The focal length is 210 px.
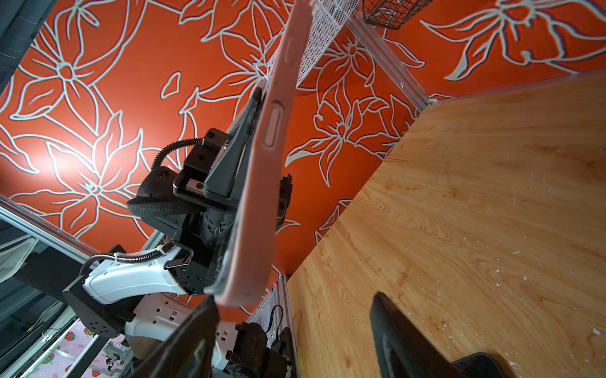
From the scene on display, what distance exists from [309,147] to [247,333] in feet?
1.65

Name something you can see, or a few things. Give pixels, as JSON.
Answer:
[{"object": "pale pink phone case", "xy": [262, 196]}]

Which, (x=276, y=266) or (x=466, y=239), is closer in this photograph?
(x=466, y=239)

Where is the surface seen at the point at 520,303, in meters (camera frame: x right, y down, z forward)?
(0.263, 0.132, 0.248)

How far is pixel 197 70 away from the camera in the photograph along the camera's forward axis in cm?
61.0

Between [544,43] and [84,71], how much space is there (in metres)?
1.03

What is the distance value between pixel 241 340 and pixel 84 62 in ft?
2.52

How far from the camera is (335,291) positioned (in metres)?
0.50

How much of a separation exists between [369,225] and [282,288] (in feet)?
1.19

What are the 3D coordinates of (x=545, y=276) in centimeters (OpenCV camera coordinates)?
(28.8, 10.1, 24.5)

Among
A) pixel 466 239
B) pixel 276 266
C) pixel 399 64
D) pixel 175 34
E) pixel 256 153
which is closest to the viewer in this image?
pixel 256 153

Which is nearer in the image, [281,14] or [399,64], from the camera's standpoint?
[281,14]

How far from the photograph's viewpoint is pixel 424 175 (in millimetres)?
497

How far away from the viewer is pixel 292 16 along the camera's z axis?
0.349 feet

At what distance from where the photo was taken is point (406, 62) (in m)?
0.64

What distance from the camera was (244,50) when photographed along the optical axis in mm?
618

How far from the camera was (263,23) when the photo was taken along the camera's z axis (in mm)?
613

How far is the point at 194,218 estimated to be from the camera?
0.25m
